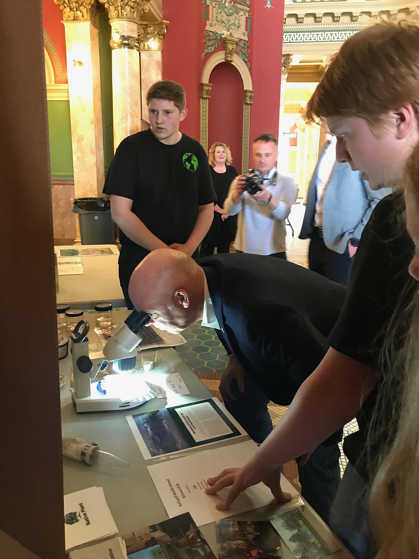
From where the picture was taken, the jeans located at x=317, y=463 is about 1.79 m away.
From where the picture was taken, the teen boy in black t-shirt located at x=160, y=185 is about 2.58 m away.
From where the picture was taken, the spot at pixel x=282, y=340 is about 1.65 m away.
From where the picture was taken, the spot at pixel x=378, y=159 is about 1.37 m away.
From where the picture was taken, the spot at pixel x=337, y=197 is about 2.64 m away.
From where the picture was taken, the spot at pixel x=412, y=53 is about 1.30 m away.
